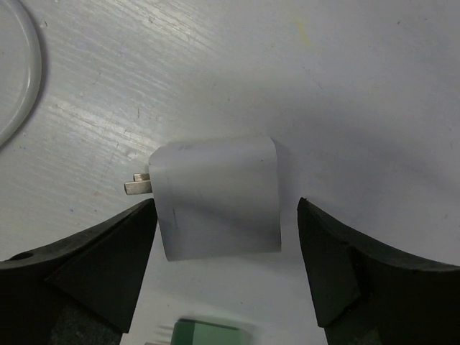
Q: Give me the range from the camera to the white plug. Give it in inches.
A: roughly 4.9 inches
